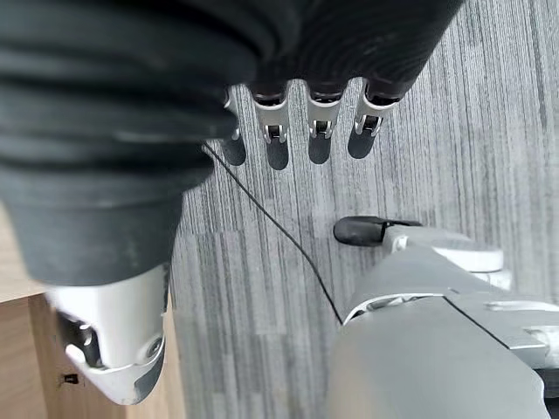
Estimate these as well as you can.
For point [535, 257] and point [20, 271], how much farther from the camera is the first, in inches? No need to be exact. Say it as you would aloud. -> nine inches
Can you tell how far point [18, 159] is from the camera, in inches? No need to be exact. Say it as you would aloud. -> two inches
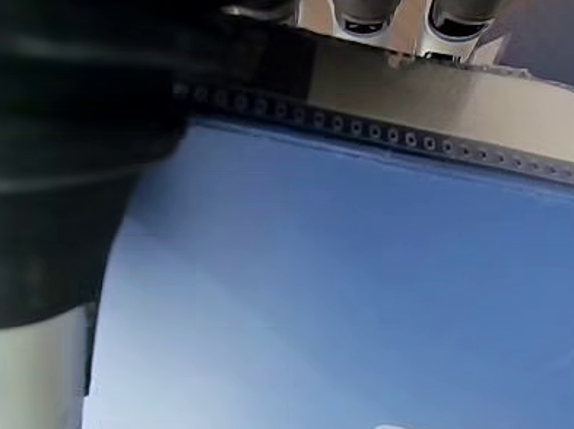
For point [362, 291] and point [244, 105], how much farther from the camera is the first, in inches? No need to be exact. Say it as you would aloud. -> one inch
Can you tell how far point [243, 416] is from the camera, in inches? No need to be exact. Say it as you would aloud. -> five inches
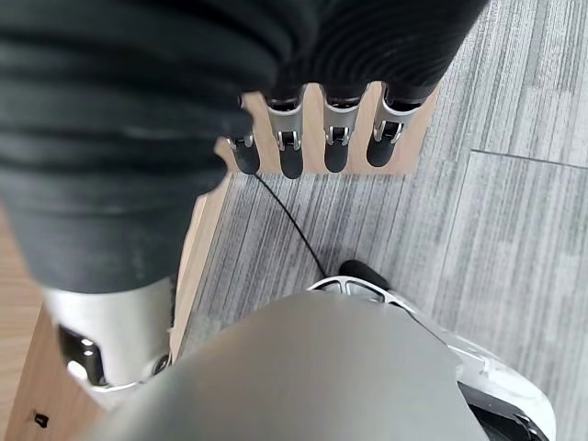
Can you tell how far point [507, 66] is from the camera, in inches? No need to be exact. Say it as you would aloud. -> twenty-four inches
